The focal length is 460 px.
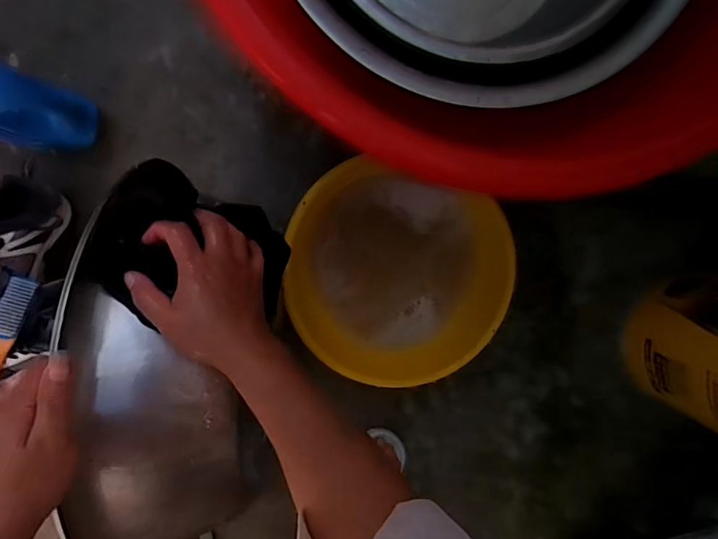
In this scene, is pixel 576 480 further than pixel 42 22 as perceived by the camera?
Yes

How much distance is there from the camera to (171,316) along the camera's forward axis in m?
0.359

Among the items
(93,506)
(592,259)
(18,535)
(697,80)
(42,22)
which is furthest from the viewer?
(592,259)

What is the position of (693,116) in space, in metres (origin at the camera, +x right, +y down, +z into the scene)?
(0.293, -0.134, 0.402)

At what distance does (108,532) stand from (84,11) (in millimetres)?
725

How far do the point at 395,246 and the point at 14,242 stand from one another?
56.2 centimetres

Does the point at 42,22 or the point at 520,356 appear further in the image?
the point at 520,356

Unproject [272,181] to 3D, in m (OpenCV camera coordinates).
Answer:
(-0.149, -0.151, 0.788)

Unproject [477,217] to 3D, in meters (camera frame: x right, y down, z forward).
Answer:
(0.195, -0.085, 0.757)

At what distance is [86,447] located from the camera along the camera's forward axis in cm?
34.3

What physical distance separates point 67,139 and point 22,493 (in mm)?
548

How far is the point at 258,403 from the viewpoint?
356 millimetres

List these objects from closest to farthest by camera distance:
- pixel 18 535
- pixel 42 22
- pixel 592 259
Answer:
pixel 18 535
pixel 42 22
pixel 592 259

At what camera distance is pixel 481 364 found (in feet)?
2.867

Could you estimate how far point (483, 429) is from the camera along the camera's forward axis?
0.885 metres

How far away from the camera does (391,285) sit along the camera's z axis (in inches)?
31.52

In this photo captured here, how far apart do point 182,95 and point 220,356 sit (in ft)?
1.826

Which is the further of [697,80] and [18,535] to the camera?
[697,80]

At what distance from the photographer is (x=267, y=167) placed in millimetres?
785

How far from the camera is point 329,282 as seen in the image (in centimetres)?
78.7

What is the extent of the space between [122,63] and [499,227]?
0.652 meters

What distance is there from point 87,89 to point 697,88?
31.48 inches

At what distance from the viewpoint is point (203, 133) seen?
0.764 m
